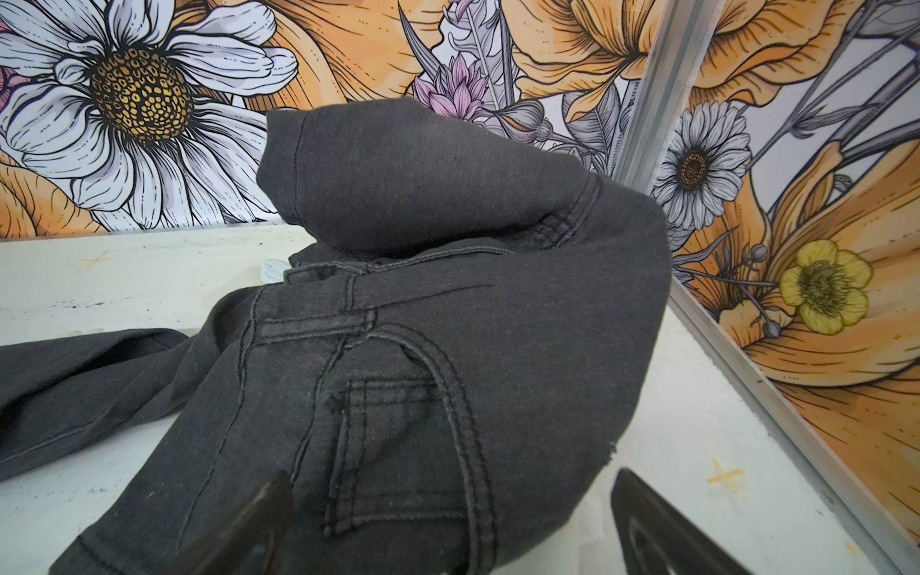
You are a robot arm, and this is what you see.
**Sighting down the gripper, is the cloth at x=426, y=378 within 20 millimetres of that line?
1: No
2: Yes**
2

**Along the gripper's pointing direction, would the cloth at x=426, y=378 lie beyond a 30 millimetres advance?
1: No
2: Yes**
2

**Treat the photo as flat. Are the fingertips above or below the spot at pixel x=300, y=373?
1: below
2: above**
1

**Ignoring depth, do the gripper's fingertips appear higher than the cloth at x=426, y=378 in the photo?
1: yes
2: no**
2

